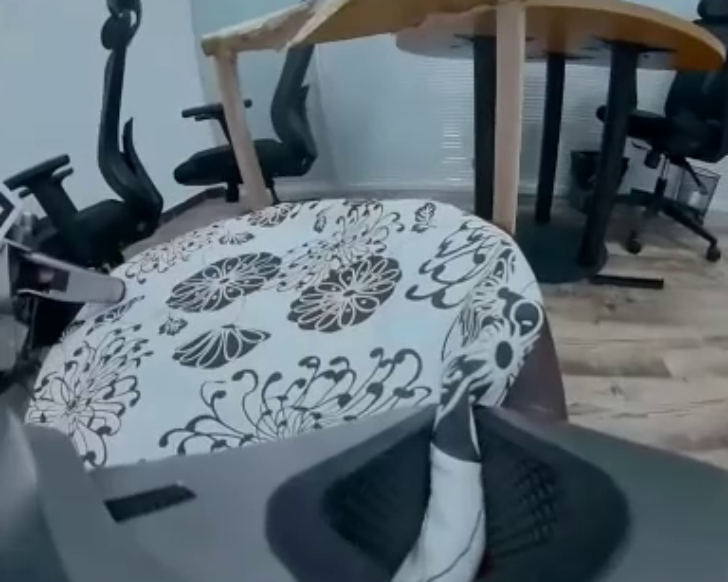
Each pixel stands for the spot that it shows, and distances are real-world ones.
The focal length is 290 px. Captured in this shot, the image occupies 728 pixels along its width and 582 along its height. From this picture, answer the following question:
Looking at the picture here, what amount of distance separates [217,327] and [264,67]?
7.010 feet

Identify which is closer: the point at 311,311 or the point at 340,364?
the point at 340,364

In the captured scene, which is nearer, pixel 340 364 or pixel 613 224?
pixel 340 364

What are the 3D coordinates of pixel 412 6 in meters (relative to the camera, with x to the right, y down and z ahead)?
(0.025, -0.280, 0.207)

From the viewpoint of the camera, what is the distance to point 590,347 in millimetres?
546

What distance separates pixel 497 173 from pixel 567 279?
2.285 feet

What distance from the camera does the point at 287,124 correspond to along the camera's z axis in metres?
1.07

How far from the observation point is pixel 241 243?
29.5 centimetres

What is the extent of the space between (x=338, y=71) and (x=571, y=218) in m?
1.55

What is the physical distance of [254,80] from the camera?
172.4cm

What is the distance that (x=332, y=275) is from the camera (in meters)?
0.23

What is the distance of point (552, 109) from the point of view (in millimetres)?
796

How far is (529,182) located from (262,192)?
4.898 ft

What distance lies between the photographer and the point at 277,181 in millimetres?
2137

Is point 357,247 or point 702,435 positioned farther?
point 702,435

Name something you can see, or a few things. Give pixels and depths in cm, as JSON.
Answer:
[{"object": "cushion", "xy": [291, 311], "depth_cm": 20.7}]

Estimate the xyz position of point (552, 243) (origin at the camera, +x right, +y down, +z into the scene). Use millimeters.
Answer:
(708, -180, 912)

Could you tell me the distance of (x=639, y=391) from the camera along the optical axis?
1.354ft
